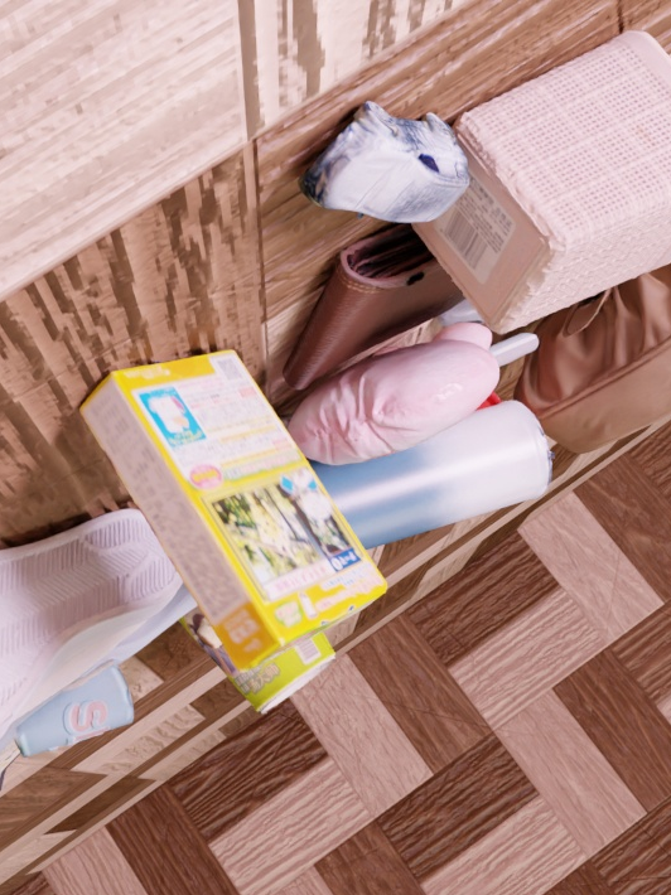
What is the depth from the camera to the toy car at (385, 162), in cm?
46.4
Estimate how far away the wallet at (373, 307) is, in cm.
60.7
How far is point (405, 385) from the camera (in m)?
0.631
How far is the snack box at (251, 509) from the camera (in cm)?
52.1
